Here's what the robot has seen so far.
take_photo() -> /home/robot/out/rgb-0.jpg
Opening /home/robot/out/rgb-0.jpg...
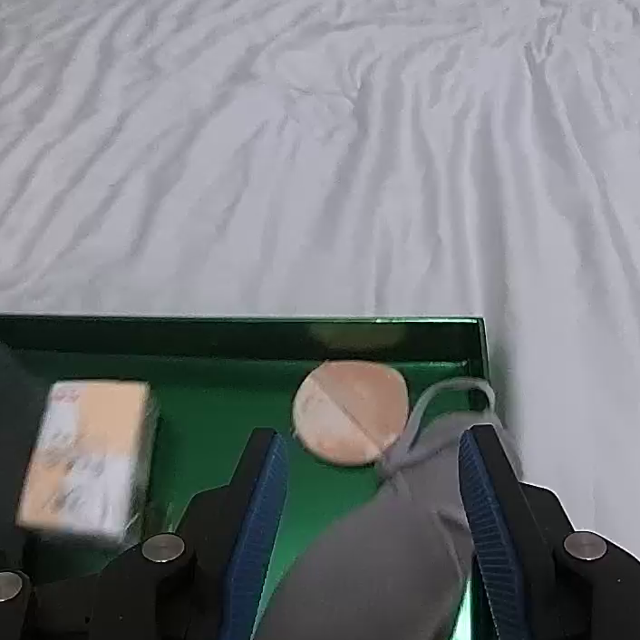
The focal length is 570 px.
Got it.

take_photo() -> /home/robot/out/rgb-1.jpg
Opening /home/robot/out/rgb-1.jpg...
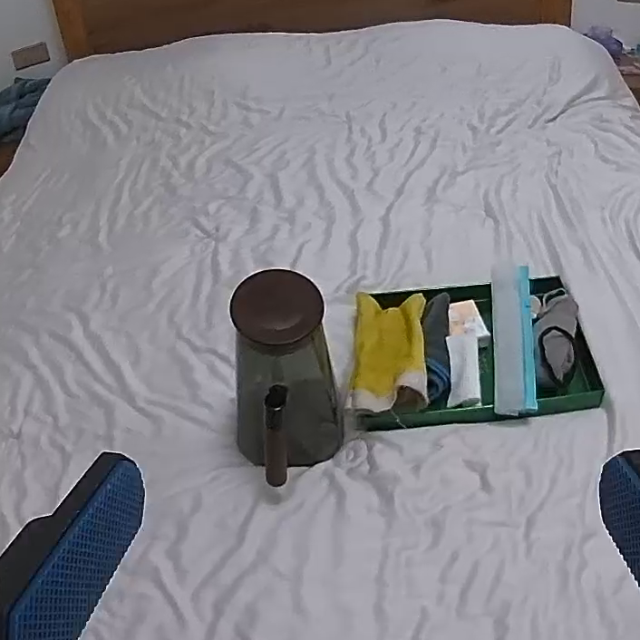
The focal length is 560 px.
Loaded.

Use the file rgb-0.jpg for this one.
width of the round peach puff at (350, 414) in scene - 6 cm.
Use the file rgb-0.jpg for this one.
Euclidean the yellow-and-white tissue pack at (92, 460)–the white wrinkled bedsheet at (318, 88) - 36 cm.
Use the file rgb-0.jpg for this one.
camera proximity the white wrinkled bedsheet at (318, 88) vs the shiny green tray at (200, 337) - The shiny green tray.
